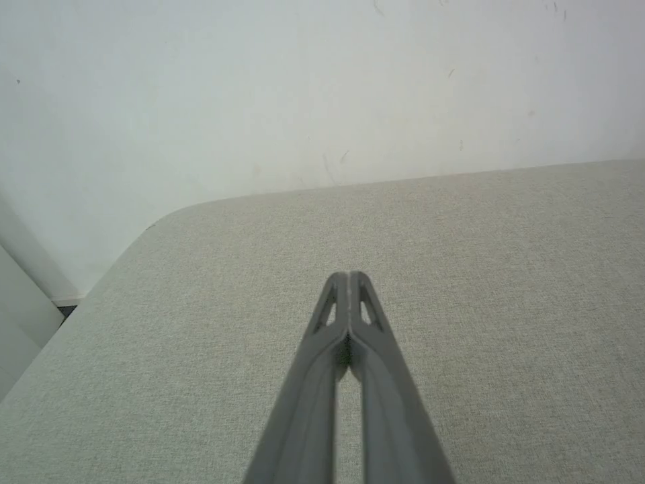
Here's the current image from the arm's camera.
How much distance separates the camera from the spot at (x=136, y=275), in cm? 41.7 centimeters.
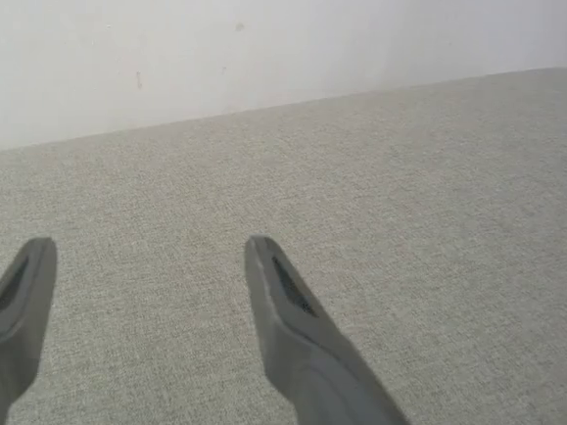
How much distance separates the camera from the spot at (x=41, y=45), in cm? 45.8 centimeters.
